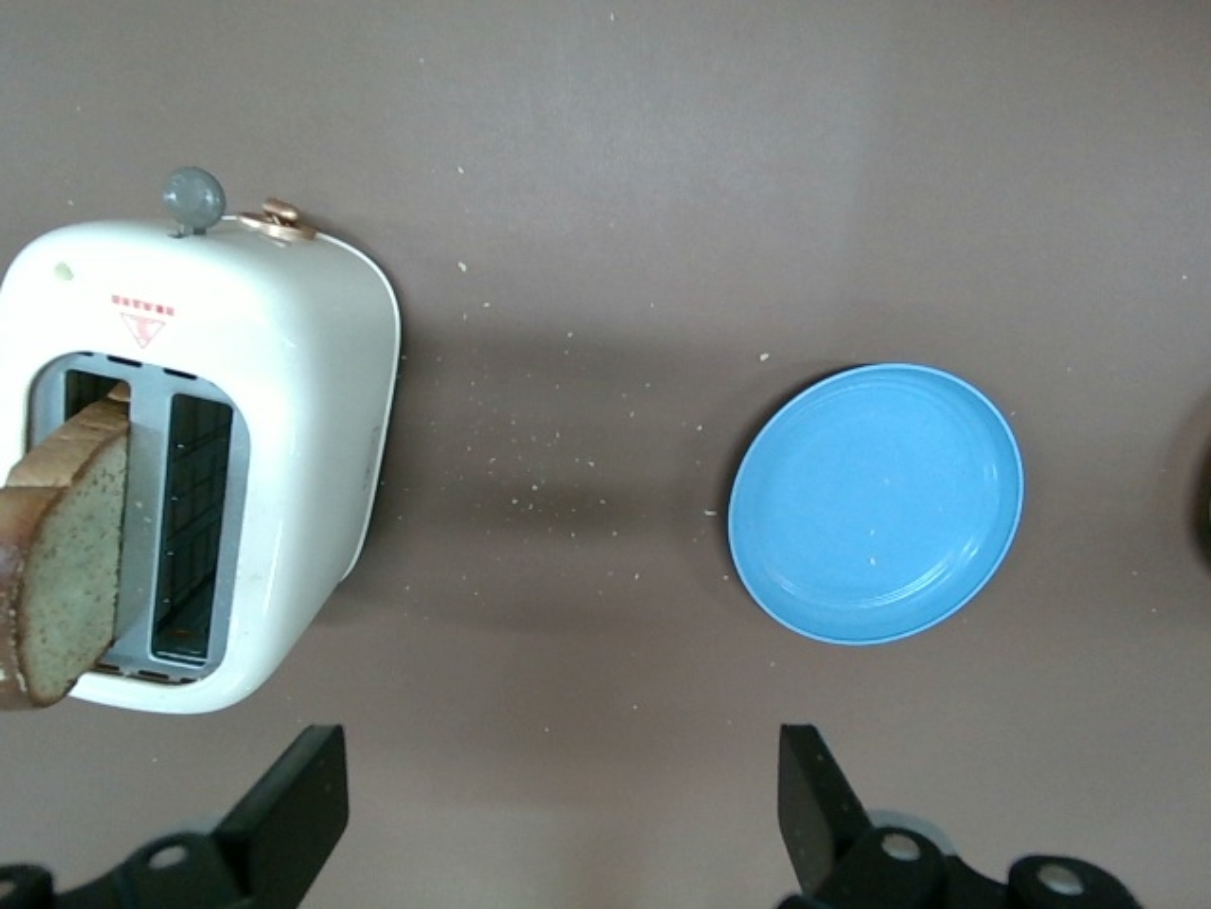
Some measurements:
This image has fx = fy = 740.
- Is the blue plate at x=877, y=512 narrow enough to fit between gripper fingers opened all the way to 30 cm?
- Yes.
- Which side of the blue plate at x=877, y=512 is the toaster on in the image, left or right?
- Left.
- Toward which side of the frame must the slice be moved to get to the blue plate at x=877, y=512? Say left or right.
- Right.
